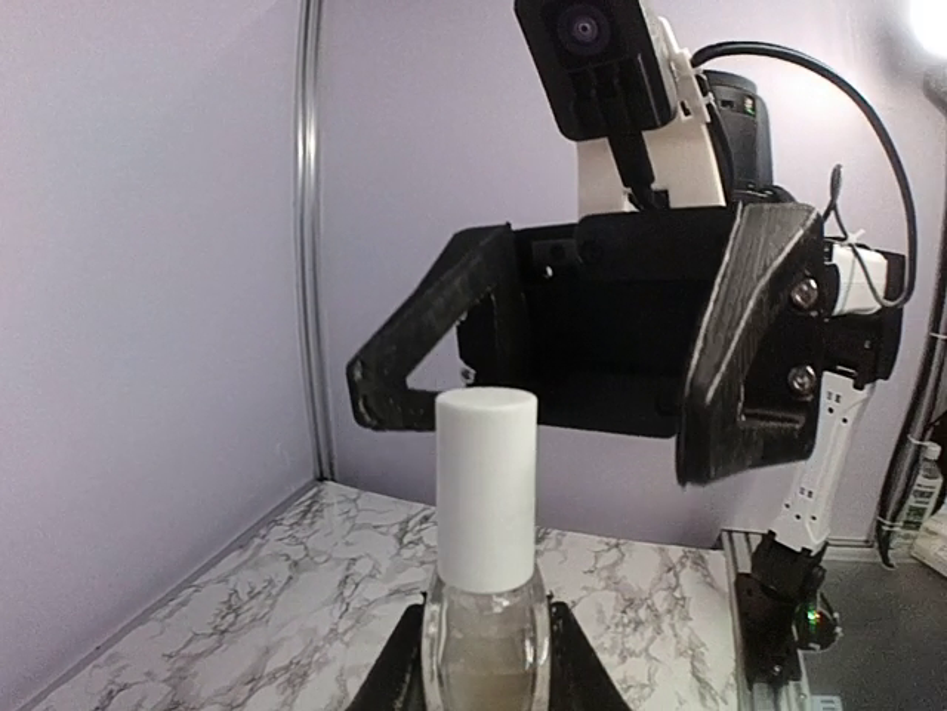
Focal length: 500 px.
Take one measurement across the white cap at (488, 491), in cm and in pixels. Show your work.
Real size ~ 1.5 cm
Edges: (437, 491), (534, 491)
Size in the image = 534 - 437 = 97 px
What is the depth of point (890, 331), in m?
0.36
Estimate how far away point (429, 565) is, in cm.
66.4
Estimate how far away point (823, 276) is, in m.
0.10
